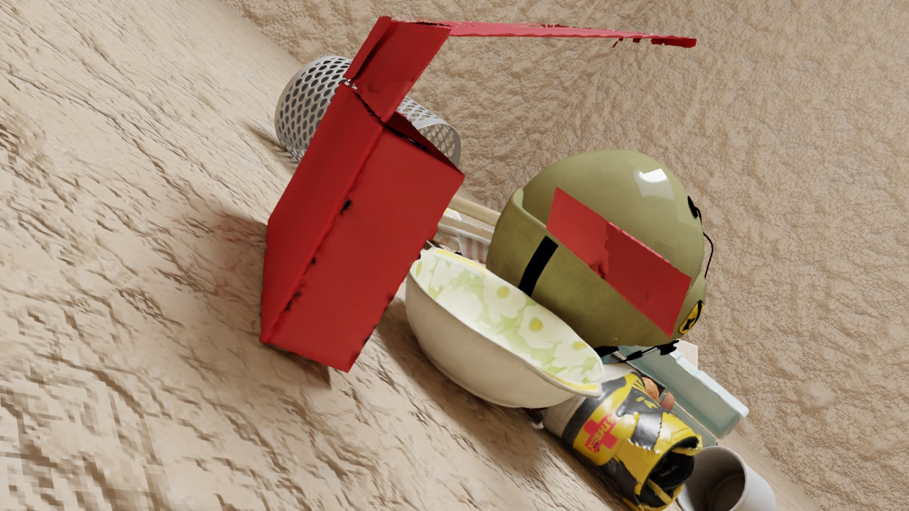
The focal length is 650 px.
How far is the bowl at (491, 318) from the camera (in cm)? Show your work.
Edges: (409, 269), (599, 395)
Real size ≈ 19.0 cm
Size in pixels = √((599 − 409)² + (395 − 269)²) = 228 px
Distance from the camera = focal length × real size / size in pixels = 650 × 19.0 / 228 = 54.2 cm
